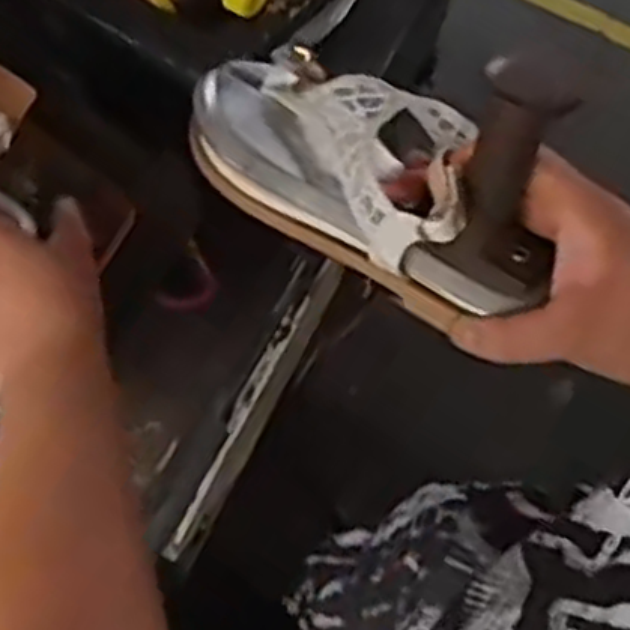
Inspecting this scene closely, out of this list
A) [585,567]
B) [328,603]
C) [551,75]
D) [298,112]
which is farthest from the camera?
[551,75]

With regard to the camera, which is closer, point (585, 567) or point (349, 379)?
point (585, 567)

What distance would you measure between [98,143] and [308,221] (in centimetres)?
42.8

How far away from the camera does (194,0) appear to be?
67.7 centimetres

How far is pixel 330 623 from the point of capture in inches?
33.08

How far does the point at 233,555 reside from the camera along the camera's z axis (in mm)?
1508

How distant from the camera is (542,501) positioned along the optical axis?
0.685 m

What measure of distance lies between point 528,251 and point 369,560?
39.6cm

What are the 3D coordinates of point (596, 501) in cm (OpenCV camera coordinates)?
(10.0, 6.6, 38.2)

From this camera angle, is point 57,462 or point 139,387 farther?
point 139,387

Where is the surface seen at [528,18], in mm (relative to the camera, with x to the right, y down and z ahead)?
(391, -544, 1866)

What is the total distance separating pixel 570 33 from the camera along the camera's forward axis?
186.4 centimetres

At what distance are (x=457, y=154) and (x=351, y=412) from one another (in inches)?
40.63

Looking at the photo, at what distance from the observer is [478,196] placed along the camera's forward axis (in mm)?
450

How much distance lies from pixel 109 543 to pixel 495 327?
0.192 metres

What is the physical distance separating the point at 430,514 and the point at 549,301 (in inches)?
12.39

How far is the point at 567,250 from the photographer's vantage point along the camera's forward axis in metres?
0.457

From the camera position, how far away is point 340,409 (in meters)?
1.480

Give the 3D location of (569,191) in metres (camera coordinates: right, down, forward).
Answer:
(0.111, -0.055, 0.457)

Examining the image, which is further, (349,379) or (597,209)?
(349,379)

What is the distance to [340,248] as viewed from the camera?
514 millimetres

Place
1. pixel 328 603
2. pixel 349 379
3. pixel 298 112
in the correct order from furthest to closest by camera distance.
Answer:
pixel 349 379, pixel 328 603, pixel 298 112

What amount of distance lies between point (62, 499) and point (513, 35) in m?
1.655
